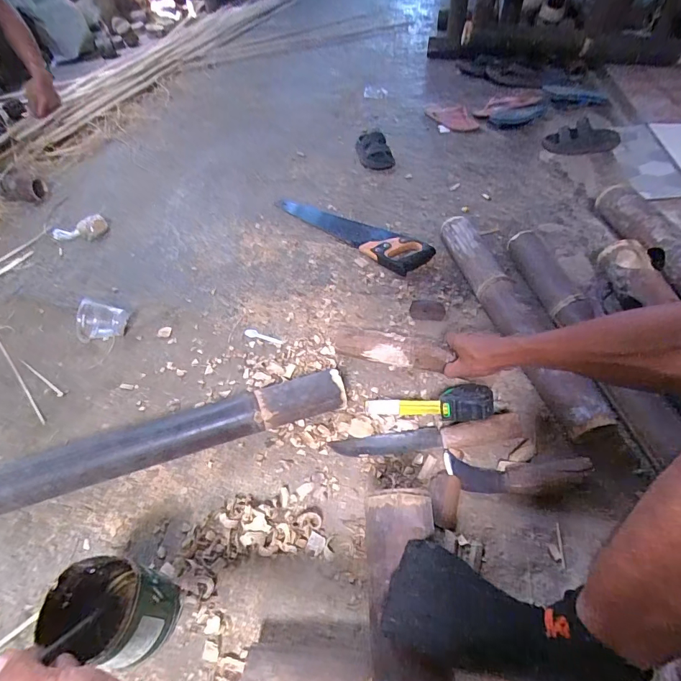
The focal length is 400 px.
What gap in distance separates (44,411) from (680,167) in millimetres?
1477

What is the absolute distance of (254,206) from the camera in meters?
1.045

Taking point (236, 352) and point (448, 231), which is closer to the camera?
point (236, 352)

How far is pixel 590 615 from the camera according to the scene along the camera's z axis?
1.098ft

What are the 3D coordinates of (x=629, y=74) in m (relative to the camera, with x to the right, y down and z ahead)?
(0.816, -0.751, 1.119)

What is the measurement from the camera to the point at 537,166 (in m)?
1.091

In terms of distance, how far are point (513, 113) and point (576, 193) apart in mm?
386

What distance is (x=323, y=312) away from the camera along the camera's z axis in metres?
0.830

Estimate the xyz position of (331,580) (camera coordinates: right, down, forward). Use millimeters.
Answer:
(-11, 313, 529)

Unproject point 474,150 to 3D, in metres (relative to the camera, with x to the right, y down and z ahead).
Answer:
(0.402, -0.568, 1.191)

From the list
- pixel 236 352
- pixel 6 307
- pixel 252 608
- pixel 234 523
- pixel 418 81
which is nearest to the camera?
pixel 252 608

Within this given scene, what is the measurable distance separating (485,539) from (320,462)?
0.839 feet

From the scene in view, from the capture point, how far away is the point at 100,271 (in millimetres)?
934

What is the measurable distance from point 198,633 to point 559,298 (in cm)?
77.1

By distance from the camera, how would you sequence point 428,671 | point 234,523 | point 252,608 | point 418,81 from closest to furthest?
1. point 428,671
2. point 252,608
3. point 234,523
4. point 418,81

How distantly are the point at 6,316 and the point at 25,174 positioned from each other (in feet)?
1.713

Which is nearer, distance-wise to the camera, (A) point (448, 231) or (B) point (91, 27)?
(A) point (448, 231)

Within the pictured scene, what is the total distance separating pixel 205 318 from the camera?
835 mm

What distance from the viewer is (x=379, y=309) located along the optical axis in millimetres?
832

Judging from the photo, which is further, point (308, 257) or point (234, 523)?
point (308, 257)

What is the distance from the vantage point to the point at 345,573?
533 millimetres

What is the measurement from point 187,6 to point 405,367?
212.8cm

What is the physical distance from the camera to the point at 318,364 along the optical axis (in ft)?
2.441
